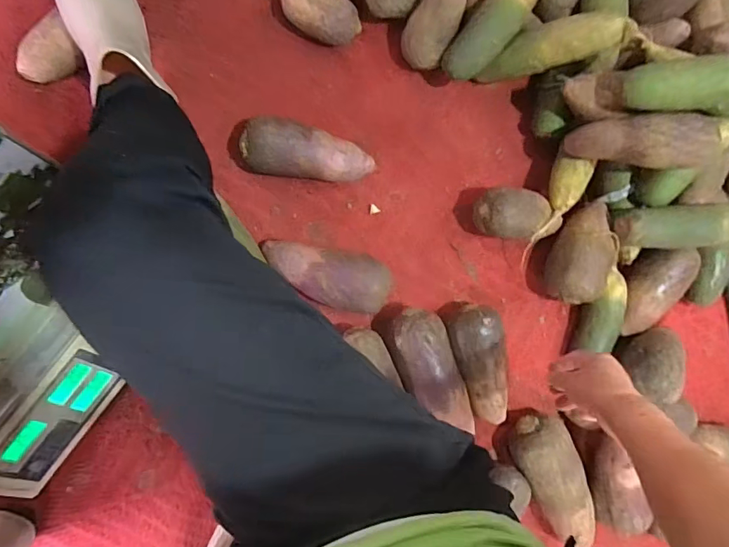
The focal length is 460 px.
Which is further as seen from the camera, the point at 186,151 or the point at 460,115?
the point at 460,115

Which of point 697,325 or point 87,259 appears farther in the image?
point 697,325

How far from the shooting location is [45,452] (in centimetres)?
55.3

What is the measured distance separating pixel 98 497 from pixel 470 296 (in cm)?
59.7

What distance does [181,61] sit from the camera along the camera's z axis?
62.9 cm

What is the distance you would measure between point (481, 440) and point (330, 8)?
0.671 meters

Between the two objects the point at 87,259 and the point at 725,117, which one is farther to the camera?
the point at 725,117

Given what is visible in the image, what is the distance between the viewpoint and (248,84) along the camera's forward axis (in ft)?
2.193

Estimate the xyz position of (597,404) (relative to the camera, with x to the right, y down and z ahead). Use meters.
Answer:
(0.226, 0.128, 0.466)

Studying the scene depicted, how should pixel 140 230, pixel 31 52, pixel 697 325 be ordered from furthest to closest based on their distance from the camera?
1. pixel 697 325
2. pixel 31 52
3. pixel 140 230

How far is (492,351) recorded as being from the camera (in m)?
0.635

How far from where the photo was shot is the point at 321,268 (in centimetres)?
59.5

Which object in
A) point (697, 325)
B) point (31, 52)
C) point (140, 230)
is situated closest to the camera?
point (140, 230)

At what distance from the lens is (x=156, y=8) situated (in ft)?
2.025

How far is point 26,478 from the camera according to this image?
1.786 ft

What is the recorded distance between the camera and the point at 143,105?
1.320 feet

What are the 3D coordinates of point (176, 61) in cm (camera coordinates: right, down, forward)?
(-26.7, -29.9, 62.6)

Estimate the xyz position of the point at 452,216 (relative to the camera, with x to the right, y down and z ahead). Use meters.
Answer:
(0.134, -0.088, 0.715)

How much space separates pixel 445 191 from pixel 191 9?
0.454 meters

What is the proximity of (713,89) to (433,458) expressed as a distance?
55.3 centimetres

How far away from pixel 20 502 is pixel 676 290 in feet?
3.105

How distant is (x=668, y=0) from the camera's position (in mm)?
644

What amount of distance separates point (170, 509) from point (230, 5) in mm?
723
